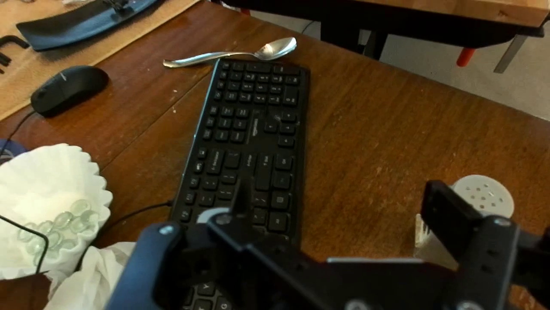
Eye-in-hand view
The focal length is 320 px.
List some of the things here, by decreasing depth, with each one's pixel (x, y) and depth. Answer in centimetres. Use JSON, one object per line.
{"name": "black curved plastic part", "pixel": [91, 19], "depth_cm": 54.1}
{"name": "silver spoon", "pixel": [276, 49], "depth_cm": 47.2}
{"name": "black computer mouse", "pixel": [72, 86], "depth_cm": 44.3}
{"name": "black keyboard", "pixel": [251, 128], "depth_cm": 38.5}
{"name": "clear glass pebble", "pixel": [79, 206], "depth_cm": 35.3}
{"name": "white scalloped bowl", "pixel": [37, 185], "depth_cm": 34.7}
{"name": "clear glass pebble", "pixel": [62, 221], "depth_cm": 34.4}
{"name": "clear glass pebble", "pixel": [45, 227], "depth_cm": 33.8}
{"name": "clear glass pebble", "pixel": [76, 226], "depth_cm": 33.4}
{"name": "clear glass pebble", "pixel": [90, 218], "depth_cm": 31.5}
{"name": "clear glass pebble", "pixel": [23, 235], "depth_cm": 30.1}
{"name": "clear glass pebble", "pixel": [54, 237], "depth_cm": 29.9}
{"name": "clear glass pebble", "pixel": [36, 245], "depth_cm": 29.6}
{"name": "clear glass pebble", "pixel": [68, 244], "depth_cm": 29.3}
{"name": "white tissue", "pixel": [90, 288], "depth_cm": 27.9}

